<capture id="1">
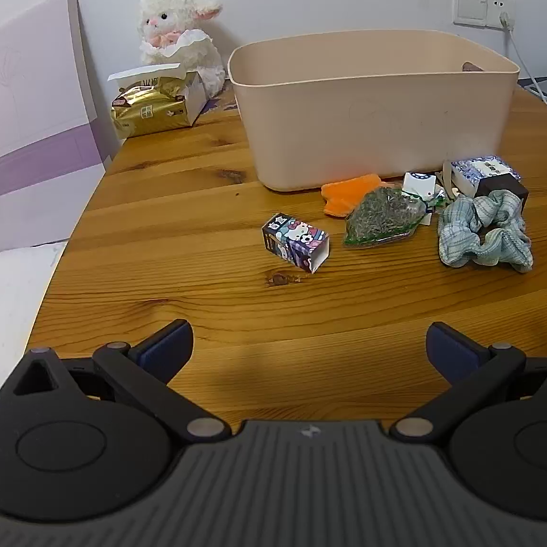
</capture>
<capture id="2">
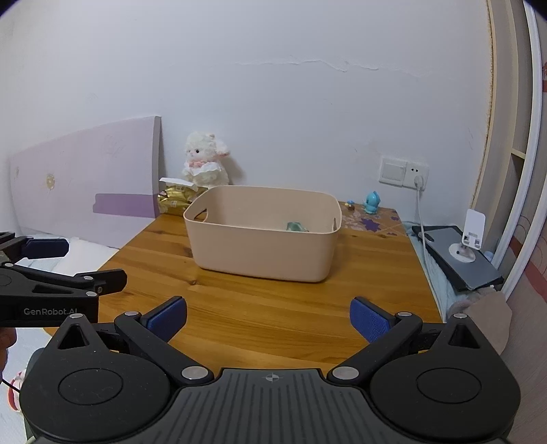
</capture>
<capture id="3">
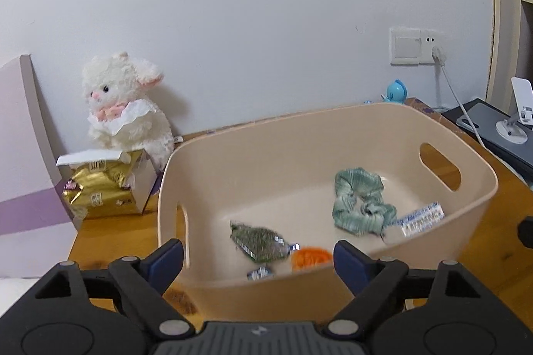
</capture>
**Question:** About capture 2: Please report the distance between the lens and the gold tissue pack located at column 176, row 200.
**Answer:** roughly 69 cm

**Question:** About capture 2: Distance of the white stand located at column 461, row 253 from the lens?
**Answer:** roughly 61 cm

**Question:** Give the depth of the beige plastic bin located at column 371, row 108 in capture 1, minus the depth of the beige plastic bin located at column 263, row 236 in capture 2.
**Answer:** -14 cm

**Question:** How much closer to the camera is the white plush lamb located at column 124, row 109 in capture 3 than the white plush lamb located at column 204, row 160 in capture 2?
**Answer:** 31 cm

